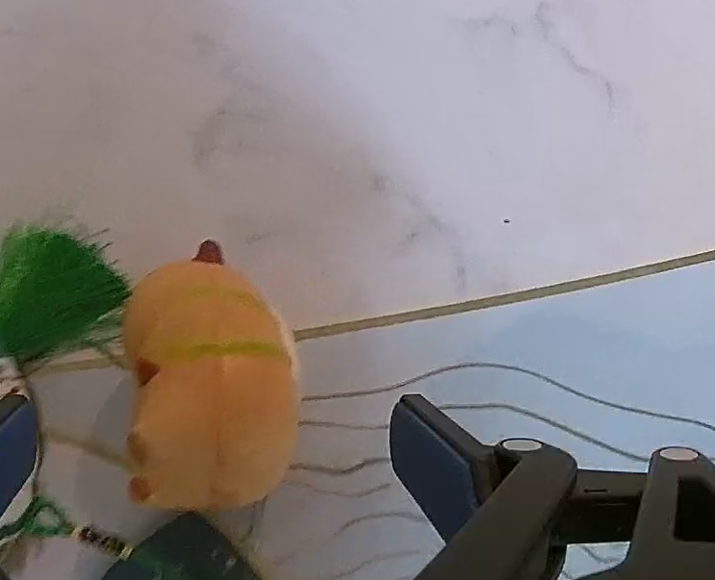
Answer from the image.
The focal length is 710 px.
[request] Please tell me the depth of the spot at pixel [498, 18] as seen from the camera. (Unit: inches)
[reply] 12.0 in
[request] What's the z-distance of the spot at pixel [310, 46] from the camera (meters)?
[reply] 0.303 m
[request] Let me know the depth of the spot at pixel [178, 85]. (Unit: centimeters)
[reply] 29.7 cm
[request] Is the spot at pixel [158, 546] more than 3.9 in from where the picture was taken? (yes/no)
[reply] yes
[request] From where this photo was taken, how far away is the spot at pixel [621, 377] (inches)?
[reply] 8.4 in
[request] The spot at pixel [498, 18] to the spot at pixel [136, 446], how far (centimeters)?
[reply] 24.2 cm
